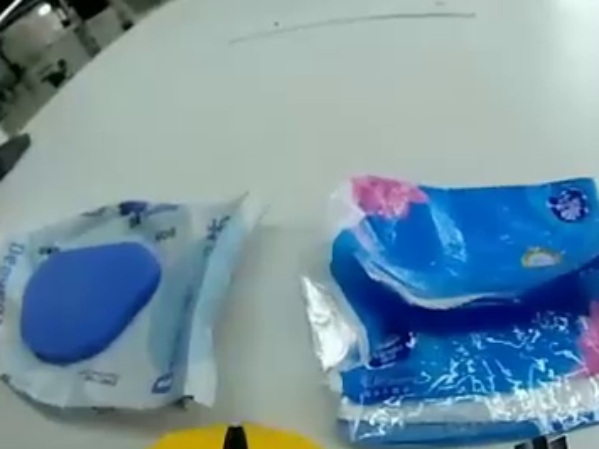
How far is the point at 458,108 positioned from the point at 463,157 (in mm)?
48

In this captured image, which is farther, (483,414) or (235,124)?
(235,124)

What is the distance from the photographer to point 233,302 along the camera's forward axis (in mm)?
153

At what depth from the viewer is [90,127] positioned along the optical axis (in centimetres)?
36.0

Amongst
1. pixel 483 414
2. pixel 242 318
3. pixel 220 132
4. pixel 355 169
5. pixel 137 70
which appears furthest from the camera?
pixel 137 70

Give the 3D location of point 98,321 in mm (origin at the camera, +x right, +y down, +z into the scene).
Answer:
(-95, 46, 147)

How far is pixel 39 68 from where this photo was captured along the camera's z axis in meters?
3.39

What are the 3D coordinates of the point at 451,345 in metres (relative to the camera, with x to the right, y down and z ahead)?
(0.054, 0.039, 0.110)

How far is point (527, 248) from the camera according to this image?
0.12 meters

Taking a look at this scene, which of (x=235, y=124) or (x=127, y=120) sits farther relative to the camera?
(x=127, y=120)

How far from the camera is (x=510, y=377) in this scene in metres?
0.10

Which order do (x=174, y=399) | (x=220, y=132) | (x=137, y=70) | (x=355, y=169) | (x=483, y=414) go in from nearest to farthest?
1. (x=483, y=414)
2. (x=174, y=399)
3. (x=355, y=169)
4. (x=220, y=132)
5. (x=137, y=70)

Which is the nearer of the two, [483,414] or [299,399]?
[483,414]

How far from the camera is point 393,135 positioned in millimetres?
201

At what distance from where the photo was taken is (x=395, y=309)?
0.367 feet

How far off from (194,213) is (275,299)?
6.7cm

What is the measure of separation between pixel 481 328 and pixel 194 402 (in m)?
0.11

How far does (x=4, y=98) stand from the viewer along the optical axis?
352.4 centimetres

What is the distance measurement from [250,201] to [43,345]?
0.14m

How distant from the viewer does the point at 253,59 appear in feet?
1.09

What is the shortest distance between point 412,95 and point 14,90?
18.244 feet

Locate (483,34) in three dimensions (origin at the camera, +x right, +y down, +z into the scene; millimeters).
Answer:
(181, -177, 268)

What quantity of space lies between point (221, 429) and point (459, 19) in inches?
15.55
